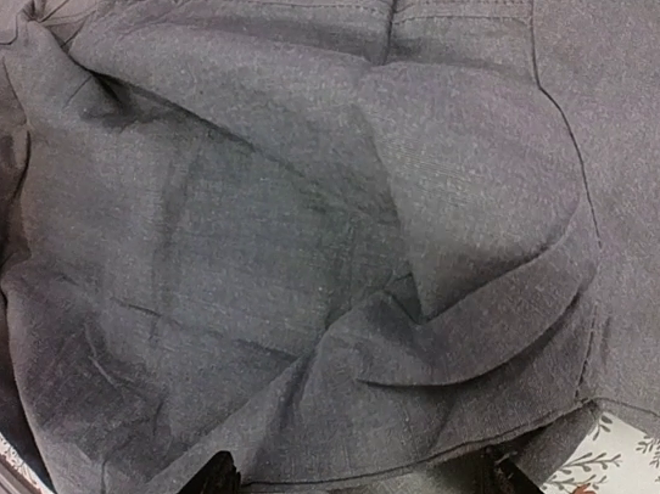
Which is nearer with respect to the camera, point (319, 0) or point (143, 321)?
point (319, 0)

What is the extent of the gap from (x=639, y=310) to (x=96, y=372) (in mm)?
229

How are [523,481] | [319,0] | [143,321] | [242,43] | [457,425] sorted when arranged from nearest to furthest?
[523,481]
[457,425]
[242,43]
[319,0]
[143,321]

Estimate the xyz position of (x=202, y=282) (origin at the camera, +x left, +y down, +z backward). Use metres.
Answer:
(0.055, 0.015, -0.173)

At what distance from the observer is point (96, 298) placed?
0.195 meters

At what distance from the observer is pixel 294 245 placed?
160mm

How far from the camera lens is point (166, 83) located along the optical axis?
0.143m

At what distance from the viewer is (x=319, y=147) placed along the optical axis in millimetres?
128

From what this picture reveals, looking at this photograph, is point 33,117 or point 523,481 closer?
point 523,481

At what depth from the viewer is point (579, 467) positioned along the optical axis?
0.123 metres

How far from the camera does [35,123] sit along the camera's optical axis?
0.619ft

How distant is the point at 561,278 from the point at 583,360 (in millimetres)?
22

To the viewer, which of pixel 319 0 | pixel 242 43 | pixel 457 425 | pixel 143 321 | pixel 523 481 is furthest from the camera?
pixel 143 321

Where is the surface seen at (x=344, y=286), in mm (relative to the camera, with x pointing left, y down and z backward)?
(-5, 15, -153)

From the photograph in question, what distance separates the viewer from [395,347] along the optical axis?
0.347ft

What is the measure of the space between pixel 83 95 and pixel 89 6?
0.098 metres

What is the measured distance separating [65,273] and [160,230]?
3.17 inches

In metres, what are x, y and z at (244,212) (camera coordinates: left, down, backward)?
(0.035, -0.014, -0.167)

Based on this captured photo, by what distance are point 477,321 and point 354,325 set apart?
0.036 meters

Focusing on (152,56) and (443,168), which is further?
(152,56)

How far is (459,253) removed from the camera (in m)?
0.104

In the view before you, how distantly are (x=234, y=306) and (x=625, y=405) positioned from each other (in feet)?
0.507

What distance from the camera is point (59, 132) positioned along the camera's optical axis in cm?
17.5
